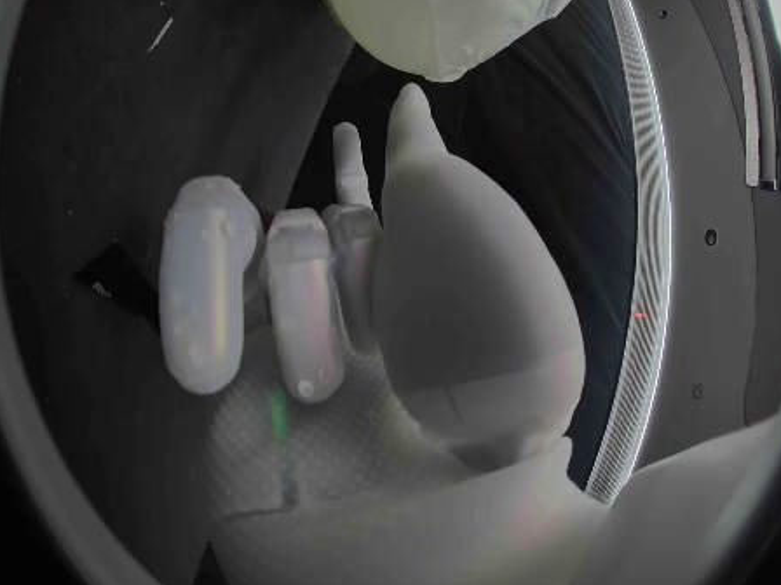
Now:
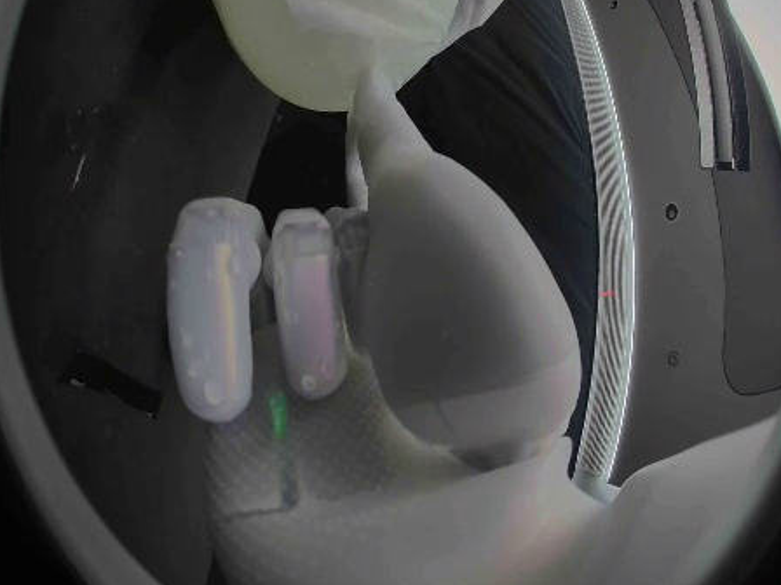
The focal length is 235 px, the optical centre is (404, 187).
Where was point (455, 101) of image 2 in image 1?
[504, 95]
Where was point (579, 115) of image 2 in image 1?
[624, 124]
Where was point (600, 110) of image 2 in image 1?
[646, 121]
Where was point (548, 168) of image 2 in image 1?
[591, 174]
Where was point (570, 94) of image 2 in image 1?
[616, 101]
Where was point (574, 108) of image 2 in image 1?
[619, 116]
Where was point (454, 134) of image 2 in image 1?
[501, 128]
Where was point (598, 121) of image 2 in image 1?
[643, 132]
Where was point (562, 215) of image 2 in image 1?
[601, 224]
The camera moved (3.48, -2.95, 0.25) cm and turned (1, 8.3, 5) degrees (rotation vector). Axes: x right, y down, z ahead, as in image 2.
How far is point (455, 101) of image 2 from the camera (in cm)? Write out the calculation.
Match in image 1: (504, 95)
Lens distortion: too large to triangulate
Estimated depth ≈ 88.7 cm
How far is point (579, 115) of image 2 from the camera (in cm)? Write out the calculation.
Match in image 1: (624, 124)
Lens distortion: too large to triangulate
Estimated depth ≈ 128.0 cm
